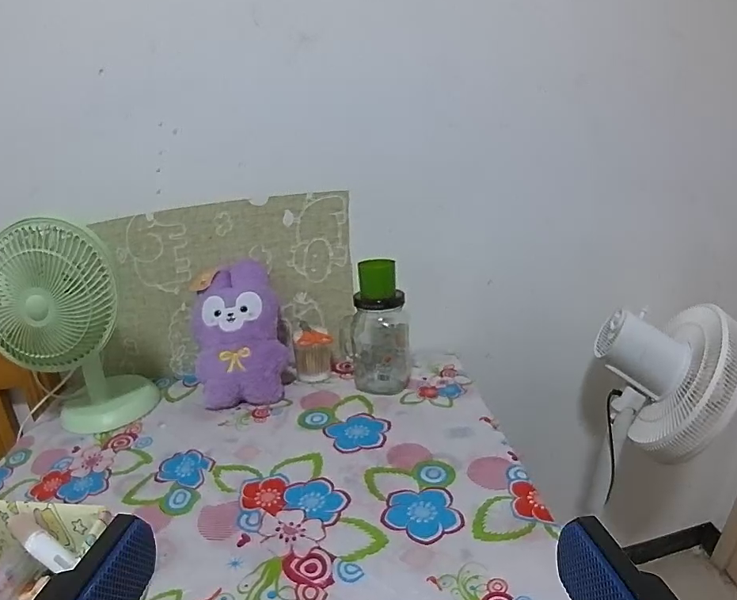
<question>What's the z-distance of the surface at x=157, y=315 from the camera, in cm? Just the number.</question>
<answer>78.0</answer>
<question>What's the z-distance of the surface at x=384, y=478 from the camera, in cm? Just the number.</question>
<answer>50.5</answer>
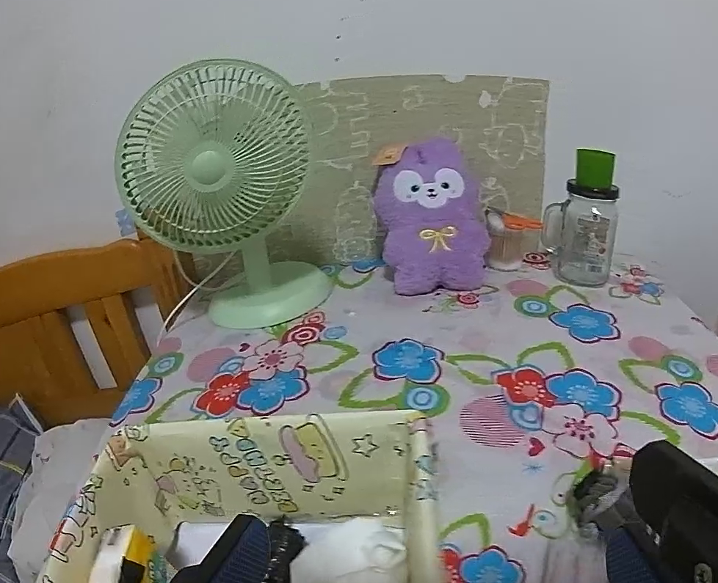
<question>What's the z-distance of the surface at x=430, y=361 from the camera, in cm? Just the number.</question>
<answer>44.2</answer>
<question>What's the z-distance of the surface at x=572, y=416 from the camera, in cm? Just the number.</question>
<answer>34.3</answer>
